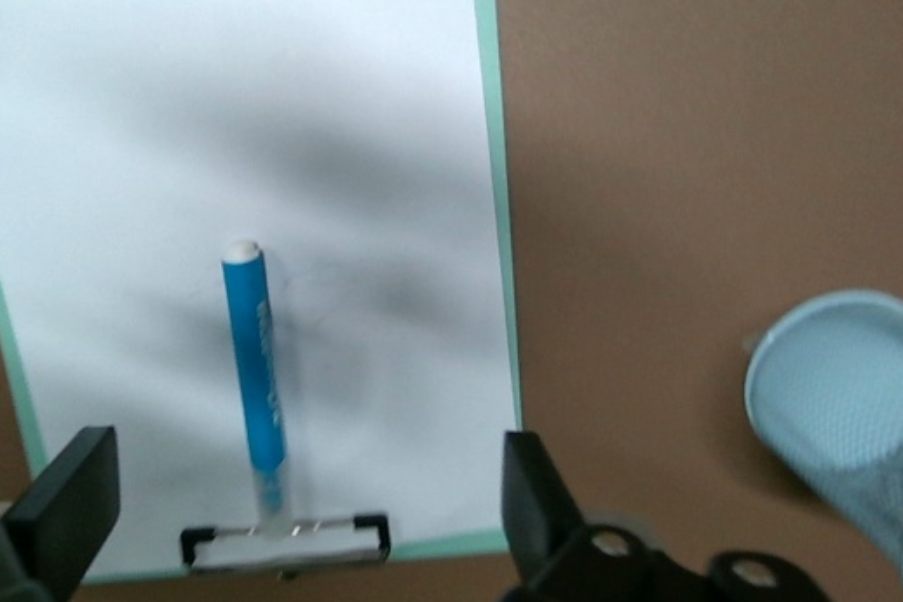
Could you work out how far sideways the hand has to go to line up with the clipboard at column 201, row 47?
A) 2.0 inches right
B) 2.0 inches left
B) 2.0 inches left
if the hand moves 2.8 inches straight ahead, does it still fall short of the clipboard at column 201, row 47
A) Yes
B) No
A) Yes
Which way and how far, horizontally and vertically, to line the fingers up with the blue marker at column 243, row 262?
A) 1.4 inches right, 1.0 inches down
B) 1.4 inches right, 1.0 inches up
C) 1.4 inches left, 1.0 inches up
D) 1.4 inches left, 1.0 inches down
C) 1.4 inches left, 1.0 inches up
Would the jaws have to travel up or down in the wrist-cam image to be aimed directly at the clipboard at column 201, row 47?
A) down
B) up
B) up
